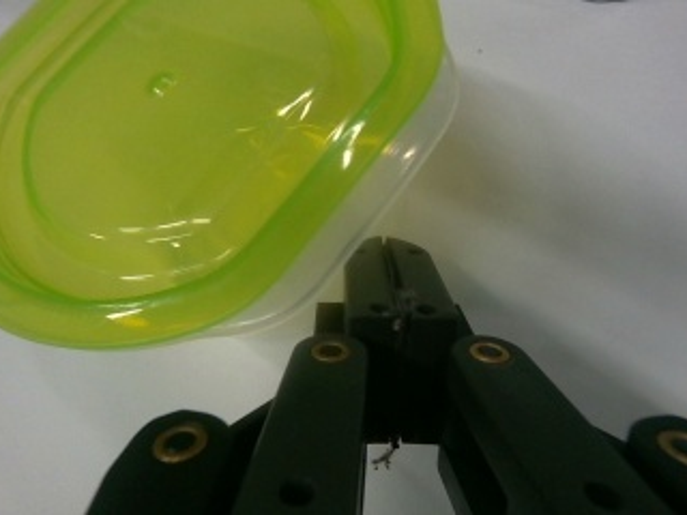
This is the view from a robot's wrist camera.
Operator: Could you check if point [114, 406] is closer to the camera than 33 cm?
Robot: yes
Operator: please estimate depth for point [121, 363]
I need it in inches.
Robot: 5.2 in
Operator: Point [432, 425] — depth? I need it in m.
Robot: 0.078 m
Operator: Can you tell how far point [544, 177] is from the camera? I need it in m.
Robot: 0.127 m
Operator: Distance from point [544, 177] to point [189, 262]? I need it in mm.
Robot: 101 mm
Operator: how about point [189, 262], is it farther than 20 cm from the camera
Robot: no
